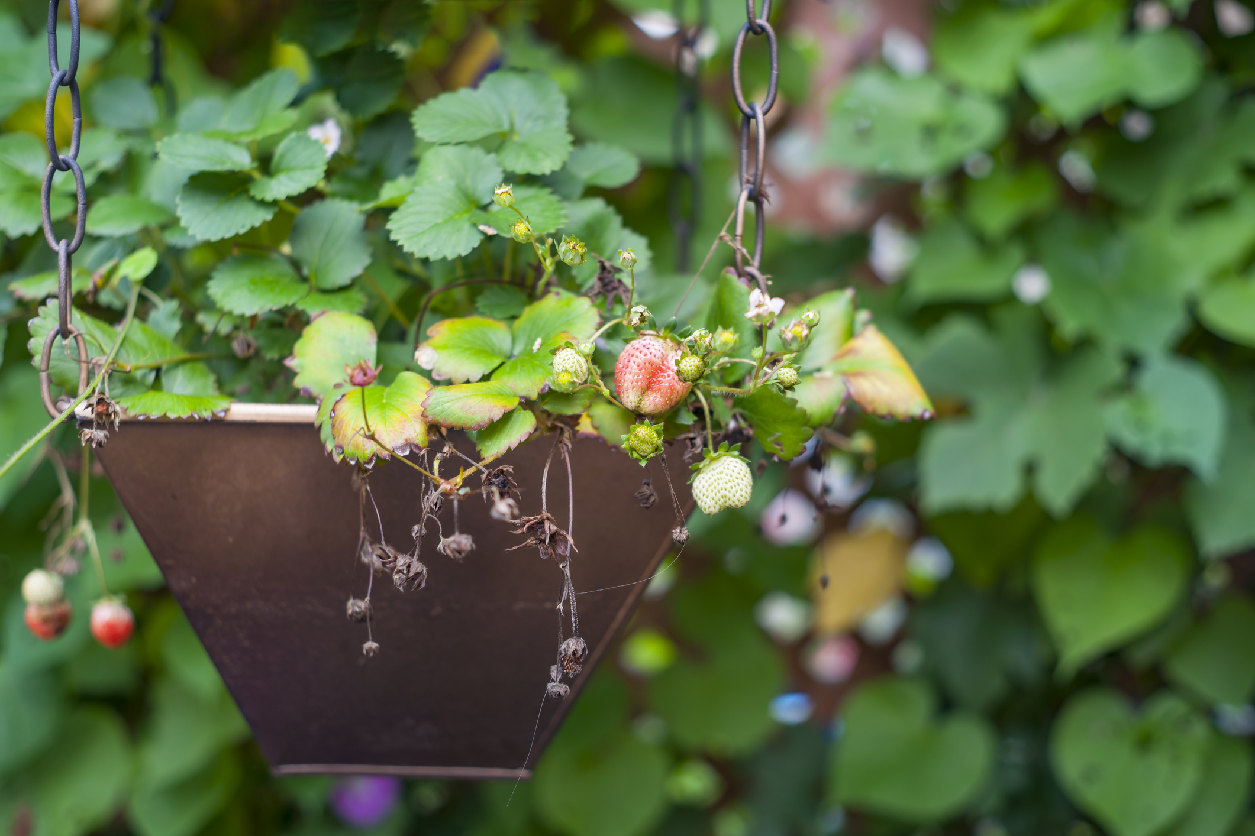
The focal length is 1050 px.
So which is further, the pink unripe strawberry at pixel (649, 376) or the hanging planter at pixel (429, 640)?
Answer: hanging planter
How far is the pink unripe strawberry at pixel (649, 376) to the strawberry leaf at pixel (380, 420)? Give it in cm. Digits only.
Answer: 9.4
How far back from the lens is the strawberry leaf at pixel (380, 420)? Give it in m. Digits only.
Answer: 0.363
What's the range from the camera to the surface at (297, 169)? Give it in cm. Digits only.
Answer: 45.5
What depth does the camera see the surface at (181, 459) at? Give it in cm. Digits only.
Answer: 38.9
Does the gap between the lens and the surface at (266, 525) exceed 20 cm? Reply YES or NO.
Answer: YES
